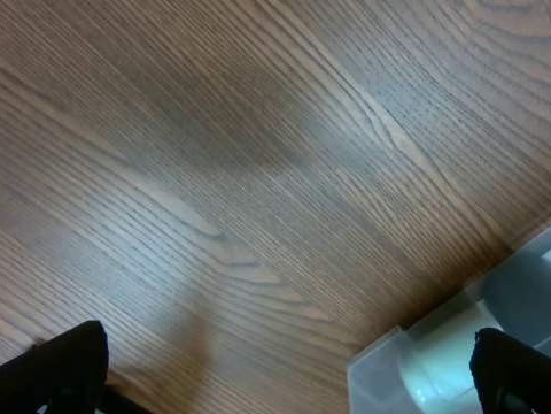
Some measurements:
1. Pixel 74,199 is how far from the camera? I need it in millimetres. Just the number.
306
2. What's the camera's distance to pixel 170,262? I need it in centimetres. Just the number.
32.5
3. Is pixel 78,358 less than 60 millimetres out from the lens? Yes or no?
No.
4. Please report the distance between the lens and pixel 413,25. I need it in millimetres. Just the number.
259
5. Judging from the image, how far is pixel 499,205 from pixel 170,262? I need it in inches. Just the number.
11.2
